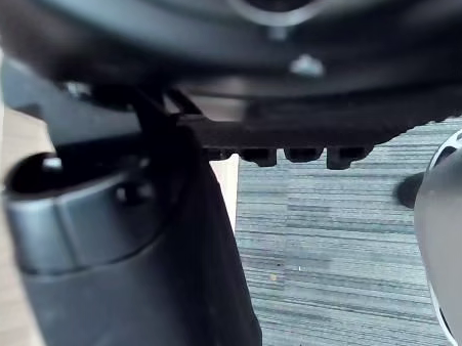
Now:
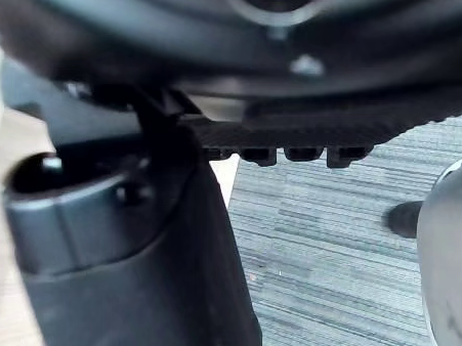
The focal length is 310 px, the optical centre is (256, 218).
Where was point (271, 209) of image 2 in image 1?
[280, 206]
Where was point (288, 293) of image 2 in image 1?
[311, 287]
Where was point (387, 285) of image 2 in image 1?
[409, 262]
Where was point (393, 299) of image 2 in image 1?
[418, 276]
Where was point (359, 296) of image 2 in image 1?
[382, 278]
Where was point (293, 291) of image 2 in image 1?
[315, 284]
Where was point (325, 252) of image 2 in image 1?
[341, 240]
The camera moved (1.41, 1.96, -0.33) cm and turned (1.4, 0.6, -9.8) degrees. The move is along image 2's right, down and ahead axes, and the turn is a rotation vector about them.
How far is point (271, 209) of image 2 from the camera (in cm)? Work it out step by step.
Match in image 1: (280, 206)
Lens distortion: small
Corrected for the turn = (280, 206) rotated by (-1.4, -0.6, 9.8) degrees = (278, 218)
Shift in y = 218 - 209 = 9 px, too small to triangulate
Depth by eye ≈ 69.3 cm
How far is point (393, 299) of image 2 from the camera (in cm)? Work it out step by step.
Match in image 1: (418, 276)
Lens distortion: small
Corrected for the turn = (418, 276) rotated by (-1.4, -0.6, 9.8) degrees = (402, 310)
Shift in y = 310 - 299 = 11 px
Pixels from centre = 310 - 218 = 92 px
Depth = (focal length × move down - pixels from centre × move ahead) / shift = (310 × 1.96 - 92 × (-0.33)) / 11 = (607.6 - (-30.36)) / 11 = 637.96 / 11 = 58.0 cm
